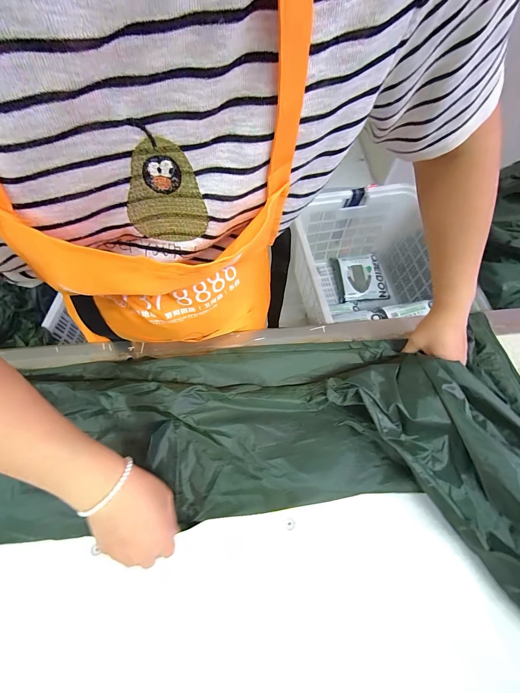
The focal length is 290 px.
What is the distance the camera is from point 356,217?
1299mm

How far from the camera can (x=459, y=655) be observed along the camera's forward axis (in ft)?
1.439

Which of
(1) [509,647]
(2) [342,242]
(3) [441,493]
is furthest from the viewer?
(2) [342,242]

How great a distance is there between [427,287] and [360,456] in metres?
1.096

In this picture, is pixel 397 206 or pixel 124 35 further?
pixel 397 206

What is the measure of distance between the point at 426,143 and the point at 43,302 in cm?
115.8

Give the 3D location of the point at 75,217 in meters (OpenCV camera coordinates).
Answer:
(-0.121, -0.084, 0.190)

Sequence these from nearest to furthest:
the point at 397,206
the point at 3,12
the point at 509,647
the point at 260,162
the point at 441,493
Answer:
the point at 3,12, the point at 260,162, the point at 441,493, the point at 509,647, the point at 397,206

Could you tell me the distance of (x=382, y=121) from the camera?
0.800 feet

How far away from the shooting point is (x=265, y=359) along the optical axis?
433mm

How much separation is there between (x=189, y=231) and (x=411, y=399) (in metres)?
0.328

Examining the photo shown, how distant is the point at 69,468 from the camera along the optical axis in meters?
0.249

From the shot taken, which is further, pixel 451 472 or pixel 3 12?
pixel 451 472

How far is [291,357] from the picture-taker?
0.440 metres

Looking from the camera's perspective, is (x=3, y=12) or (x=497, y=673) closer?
(x=3, y=12)

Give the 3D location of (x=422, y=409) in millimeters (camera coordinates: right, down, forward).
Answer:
(202, 78, 360)

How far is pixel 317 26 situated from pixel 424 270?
50.30 inches

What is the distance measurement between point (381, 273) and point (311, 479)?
129.9 cm

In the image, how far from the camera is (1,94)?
0.414ft

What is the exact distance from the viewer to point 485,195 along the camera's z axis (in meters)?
0.320

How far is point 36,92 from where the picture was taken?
0.430 ft

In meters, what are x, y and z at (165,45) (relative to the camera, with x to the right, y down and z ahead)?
(-0.044, -0.140, 0.135)

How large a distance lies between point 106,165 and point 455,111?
0.905 ft
